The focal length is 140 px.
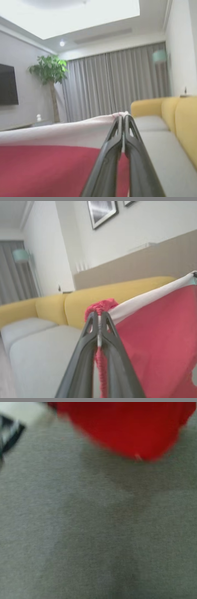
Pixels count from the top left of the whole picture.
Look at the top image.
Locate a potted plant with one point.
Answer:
(50, 71)

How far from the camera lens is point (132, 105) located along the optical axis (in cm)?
272.2

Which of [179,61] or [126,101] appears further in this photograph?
[126,101]

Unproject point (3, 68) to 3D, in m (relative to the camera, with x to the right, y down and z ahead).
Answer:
(-1.606, -0.509, 2.612)

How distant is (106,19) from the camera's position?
8.915ft

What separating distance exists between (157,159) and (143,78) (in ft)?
9.805

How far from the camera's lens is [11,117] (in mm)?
2671

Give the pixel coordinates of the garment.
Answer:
(28, 166)

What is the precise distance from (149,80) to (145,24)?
126.8 centimetres

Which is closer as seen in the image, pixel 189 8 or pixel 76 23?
pixel 189 8

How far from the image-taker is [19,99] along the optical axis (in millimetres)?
2882

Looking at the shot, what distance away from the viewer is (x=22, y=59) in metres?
3.101

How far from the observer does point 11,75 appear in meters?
2.716

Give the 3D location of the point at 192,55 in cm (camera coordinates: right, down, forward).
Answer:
(107.4, -50.7, 142.8)

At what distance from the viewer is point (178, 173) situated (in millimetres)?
495

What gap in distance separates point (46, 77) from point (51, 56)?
0.482 metres

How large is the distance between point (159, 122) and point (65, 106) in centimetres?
300.1

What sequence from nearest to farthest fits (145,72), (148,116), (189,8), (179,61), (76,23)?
(189,8) < (179,61) < (148,116) < (76,23) < (145,72)

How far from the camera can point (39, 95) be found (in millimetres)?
3364
